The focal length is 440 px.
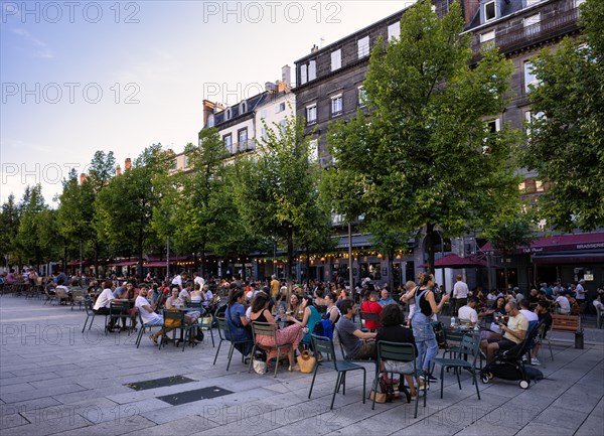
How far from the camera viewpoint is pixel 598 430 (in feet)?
17.8

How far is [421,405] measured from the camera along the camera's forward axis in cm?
645

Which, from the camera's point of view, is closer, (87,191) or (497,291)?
(497,291)

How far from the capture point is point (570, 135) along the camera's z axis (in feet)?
34.6

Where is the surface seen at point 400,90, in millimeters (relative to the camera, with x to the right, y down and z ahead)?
(3030, -3947, 13711)

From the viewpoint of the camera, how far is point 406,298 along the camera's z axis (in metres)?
8.62

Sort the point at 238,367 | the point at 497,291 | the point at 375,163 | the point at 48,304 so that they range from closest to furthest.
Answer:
1. the point at 238,367
2. the point at 375,163
3. the point at 497,291
4. the point at 48,304

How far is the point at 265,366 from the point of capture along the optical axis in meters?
8.27

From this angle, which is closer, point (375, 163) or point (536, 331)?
point (536, 331)

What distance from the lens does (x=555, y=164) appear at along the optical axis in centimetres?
1053

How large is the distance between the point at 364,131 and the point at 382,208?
8.49 feet

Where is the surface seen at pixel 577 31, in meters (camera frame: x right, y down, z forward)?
(13.70, -9.27, 22.09)

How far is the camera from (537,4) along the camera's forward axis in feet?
77.6

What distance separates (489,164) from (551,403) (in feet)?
27.0

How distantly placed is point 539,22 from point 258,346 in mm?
23994

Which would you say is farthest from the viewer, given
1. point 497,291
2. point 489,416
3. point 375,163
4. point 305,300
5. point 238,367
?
point 497,291

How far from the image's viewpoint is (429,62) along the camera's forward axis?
547 inches

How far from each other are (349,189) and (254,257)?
2611cm

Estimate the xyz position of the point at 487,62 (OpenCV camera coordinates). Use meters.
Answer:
(5.69, -4.75, 13.60)

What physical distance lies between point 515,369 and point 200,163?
22.3 metres

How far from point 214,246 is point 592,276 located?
22665 millimetres

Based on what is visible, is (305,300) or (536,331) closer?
(536,331)

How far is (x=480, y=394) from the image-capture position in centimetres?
707
